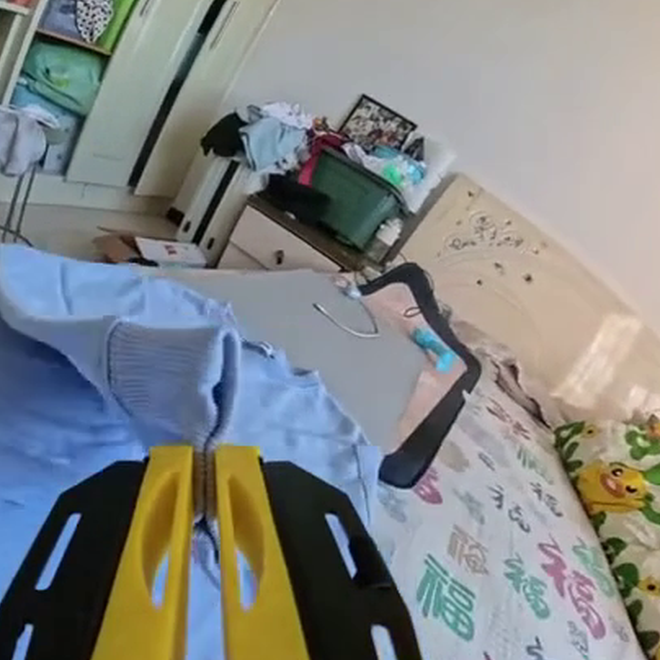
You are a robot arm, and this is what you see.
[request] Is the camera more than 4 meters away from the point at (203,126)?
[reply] No.
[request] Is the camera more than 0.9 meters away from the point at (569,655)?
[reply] No.
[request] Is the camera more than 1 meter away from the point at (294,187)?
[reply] Yes.
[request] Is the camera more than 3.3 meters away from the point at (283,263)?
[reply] No.
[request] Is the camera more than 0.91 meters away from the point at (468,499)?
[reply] No.
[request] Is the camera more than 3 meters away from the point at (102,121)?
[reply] No.
